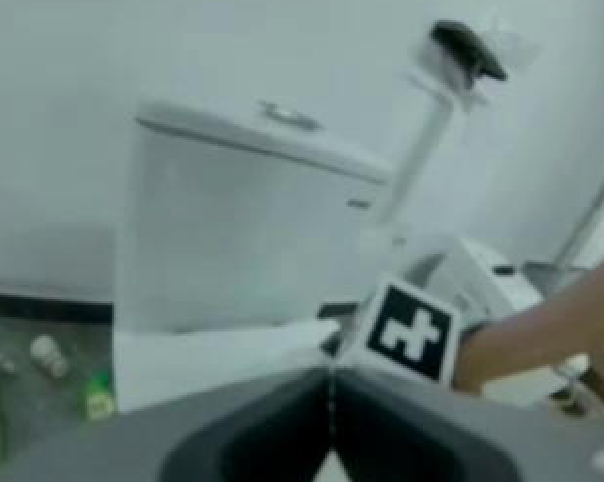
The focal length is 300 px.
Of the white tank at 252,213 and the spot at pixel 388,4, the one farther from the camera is the spot at pixel 388,4.
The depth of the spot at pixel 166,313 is 40.8 cm.
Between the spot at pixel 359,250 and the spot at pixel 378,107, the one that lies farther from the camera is the spot at pixel 359,250.
